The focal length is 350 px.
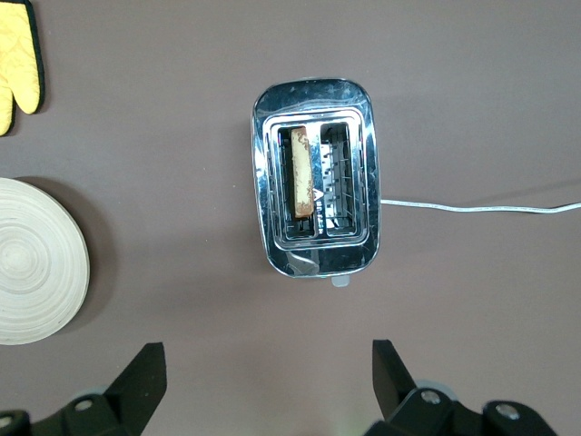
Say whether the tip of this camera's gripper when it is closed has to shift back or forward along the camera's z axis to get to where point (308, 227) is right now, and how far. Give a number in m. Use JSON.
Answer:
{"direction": "forward", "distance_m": 0.292}

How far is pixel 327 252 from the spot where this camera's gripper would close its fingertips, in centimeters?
28.6

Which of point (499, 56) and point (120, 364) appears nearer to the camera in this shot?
point (499, 56)

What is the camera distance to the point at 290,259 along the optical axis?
0.448 meters

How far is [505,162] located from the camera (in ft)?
1.967

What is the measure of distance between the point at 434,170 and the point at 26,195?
0.704 meters

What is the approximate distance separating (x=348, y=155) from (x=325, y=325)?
343 millimetres

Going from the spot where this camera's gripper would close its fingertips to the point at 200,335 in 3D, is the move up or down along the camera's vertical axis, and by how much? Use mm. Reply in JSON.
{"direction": "down", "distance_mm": 159}

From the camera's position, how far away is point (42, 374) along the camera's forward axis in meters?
0.680

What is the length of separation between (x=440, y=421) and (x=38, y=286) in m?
0.748

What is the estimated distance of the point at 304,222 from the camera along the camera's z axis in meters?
0.457

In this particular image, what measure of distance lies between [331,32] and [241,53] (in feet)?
0.509

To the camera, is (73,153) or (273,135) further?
(73,153)

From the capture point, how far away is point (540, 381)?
25.71 inches

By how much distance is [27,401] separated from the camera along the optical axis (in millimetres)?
688

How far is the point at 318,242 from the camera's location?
0.446 m

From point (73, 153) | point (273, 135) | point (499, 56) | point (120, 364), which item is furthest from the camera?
point (120, 364)

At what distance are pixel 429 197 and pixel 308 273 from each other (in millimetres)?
292

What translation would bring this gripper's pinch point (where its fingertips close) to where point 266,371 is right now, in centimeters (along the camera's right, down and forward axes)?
(-3.9, 22.8, 50.1)

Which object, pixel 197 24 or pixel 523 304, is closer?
pixel 197 24

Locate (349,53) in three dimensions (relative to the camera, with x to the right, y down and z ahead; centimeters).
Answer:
(9.4, -27.7, 58.3)

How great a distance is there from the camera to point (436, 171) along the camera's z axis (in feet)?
1.985

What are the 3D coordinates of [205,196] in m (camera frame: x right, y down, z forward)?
(-0.154, -0.040, 0.622)

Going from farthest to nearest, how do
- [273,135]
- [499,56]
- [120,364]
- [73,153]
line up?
[120,364] → [73,153] → [499,56] → [273,135]

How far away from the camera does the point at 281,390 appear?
0.669m

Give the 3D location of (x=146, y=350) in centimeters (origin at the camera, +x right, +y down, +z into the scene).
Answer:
(-6.2, 5.5, 14.7)

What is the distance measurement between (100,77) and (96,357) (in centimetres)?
51.8
